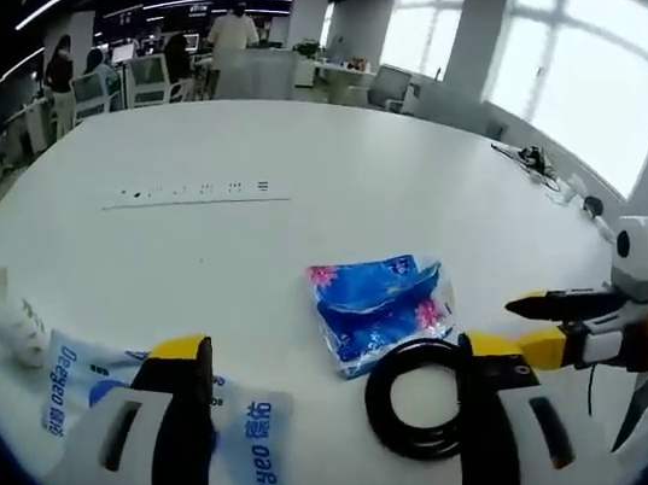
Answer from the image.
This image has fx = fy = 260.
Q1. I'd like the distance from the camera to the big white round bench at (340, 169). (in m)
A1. 0.439 m.

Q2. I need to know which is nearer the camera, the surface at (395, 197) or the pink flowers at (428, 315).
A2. The pink flowers at (428, 315).

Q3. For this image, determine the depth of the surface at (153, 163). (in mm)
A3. 369 mm.

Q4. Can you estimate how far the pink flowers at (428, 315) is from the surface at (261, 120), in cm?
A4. 58.6 cm.

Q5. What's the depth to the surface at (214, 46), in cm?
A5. 172.5 cm.

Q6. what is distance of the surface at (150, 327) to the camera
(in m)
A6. 0.178 m.

